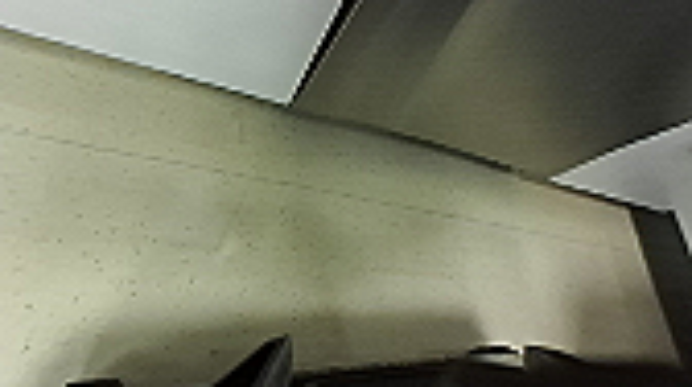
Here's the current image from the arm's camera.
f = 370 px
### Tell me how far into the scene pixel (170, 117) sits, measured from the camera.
63.4 centimetres.

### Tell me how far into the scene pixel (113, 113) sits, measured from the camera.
59.7 centimetres.

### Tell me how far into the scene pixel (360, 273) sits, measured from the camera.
68.1 centimetres.

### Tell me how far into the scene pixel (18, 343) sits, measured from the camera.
44.9 centimetres.

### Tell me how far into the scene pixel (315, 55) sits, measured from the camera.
53.6 centimetres.

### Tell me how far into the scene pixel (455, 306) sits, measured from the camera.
74.4 centimetres.

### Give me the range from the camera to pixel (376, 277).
69.2 centimetres.

